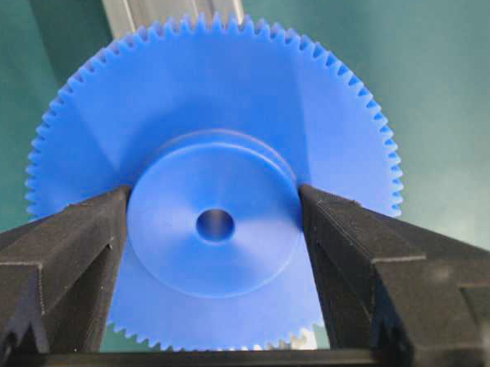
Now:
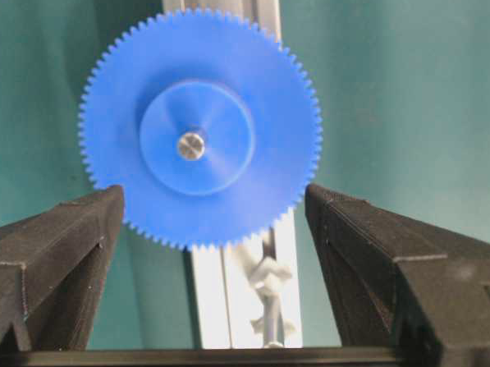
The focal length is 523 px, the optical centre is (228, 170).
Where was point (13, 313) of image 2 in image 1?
on the gripper
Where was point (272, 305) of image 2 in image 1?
hidden
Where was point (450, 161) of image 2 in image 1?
[454, 137]
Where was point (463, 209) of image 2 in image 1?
[473, 186]
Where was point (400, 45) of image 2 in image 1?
[386, 17]
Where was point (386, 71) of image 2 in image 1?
[373, 48]
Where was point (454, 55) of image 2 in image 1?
[448, 20]
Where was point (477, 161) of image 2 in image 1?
[484, 133]
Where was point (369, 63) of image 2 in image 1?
[352, 42]
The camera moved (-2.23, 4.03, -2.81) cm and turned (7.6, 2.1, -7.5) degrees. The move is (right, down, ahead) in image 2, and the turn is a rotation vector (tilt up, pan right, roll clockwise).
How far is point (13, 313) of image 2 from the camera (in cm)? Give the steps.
Same point in image 1: it moves with the camera, so can't triangulate
Estimated depth ≈ 9.6 cm
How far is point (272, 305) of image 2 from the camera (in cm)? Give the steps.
Same point in image 1: hidden, so can't triangulate
Estimated depth ≈ 29.2 cm
